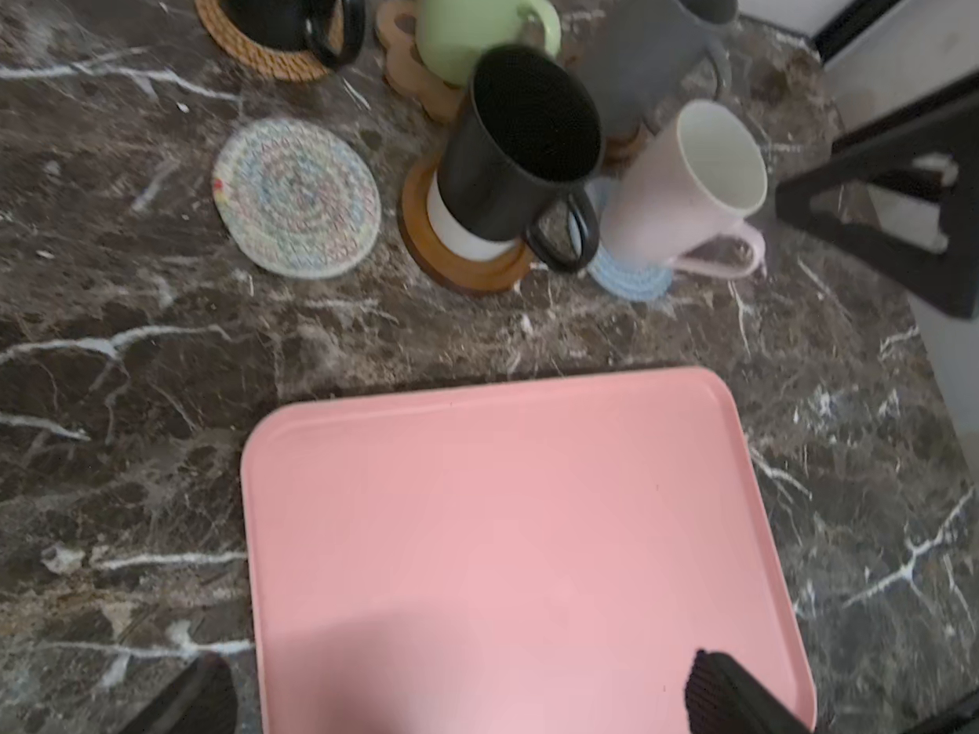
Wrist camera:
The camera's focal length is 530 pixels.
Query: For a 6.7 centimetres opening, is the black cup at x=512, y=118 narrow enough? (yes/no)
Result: no
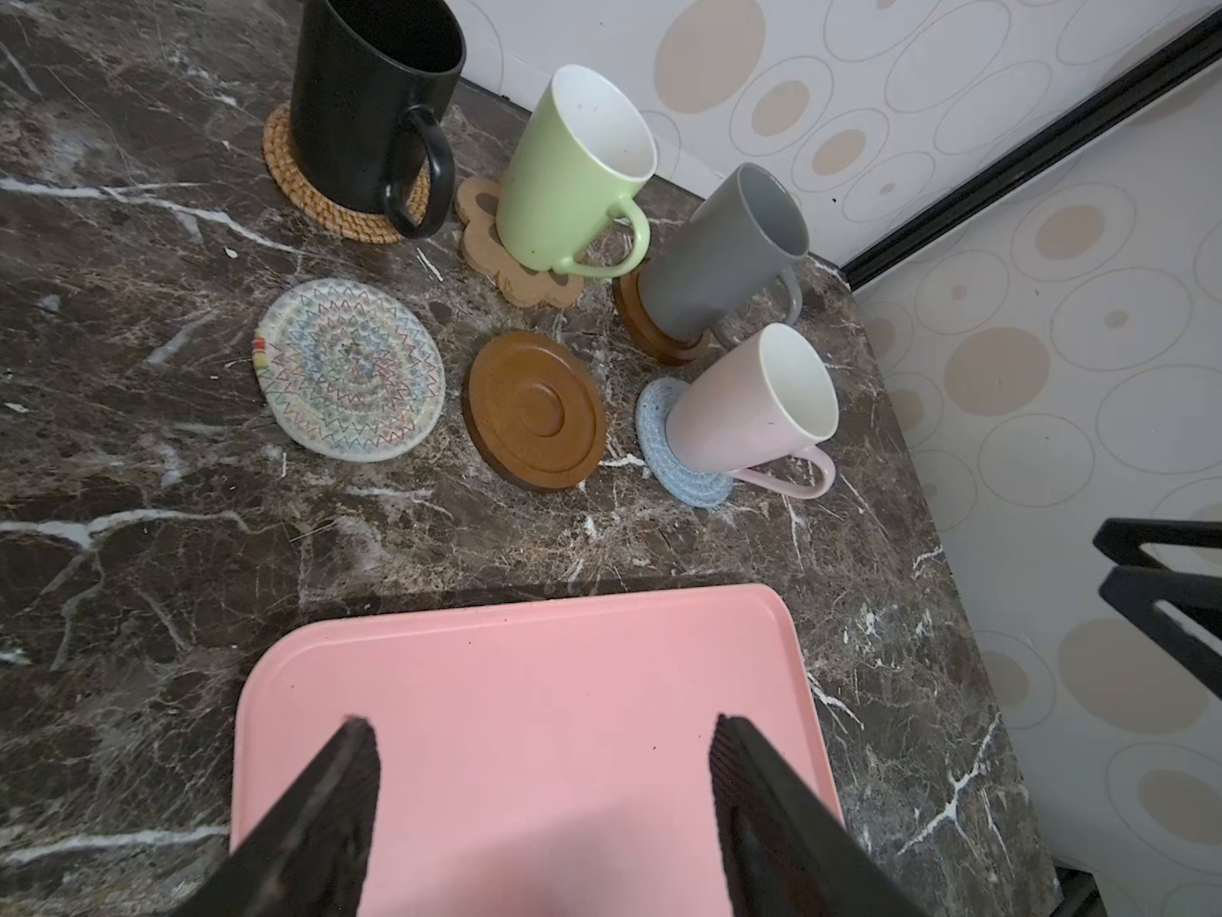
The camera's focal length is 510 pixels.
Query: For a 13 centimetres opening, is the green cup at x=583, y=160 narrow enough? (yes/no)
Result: yes
